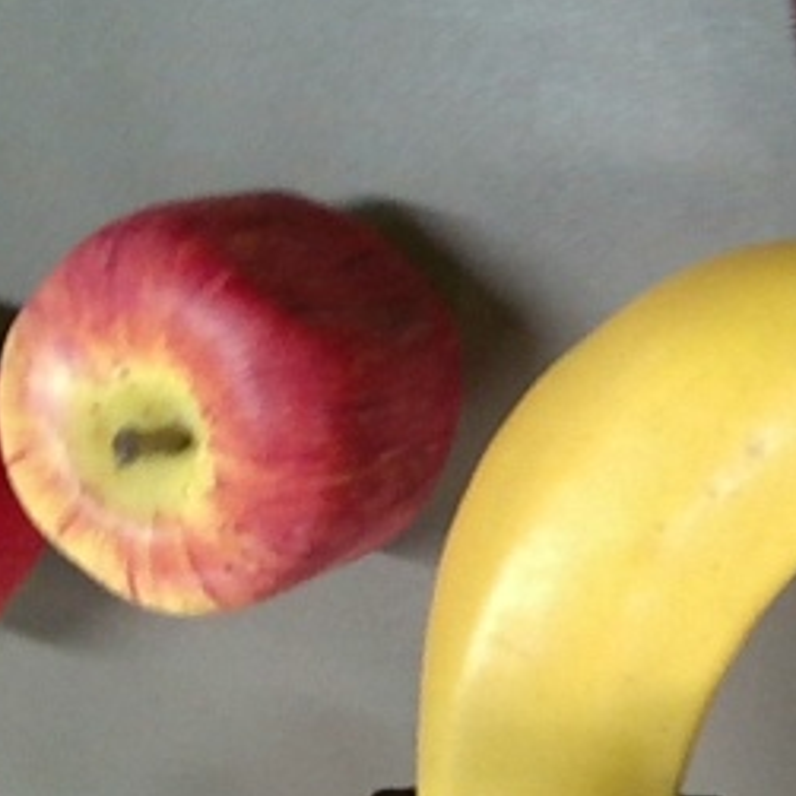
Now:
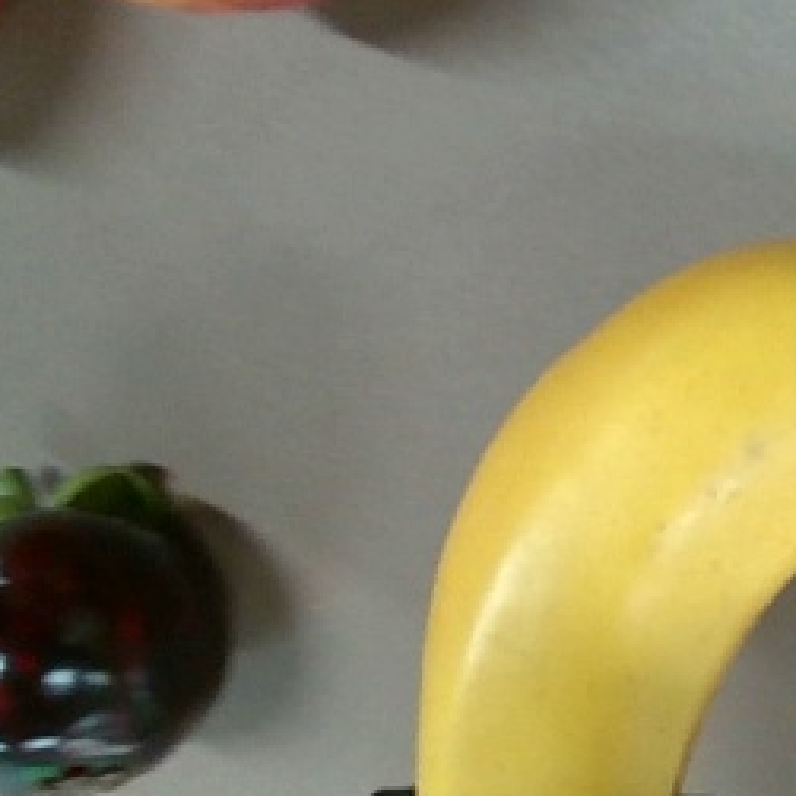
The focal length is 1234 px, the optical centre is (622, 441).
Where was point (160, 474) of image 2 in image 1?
out of view
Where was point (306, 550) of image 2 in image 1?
out of view
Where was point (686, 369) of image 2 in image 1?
moved
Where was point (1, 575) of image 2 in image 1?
out of view
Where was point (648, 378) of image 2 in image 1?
moved
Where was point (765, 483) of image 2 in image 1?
moved
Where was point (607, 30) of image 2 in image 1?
hidden
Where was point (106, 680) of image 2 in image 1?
out of view
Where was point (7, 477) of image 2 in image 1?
out of view
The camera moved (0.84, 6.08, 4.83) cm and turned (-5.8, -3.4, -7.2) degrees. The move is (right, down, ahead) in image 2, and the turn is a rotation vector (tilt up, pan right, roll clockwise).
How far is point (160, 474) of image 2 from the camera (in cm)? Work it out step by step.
Match in image 1: out of view, so can't triangulate
Estimated depth ≈ 26.2 cm
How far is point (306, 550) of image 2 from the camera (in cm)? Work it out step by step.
Match in image 1: out of view, so can't triangulate
Estimated depth ≈ 25.2 cm
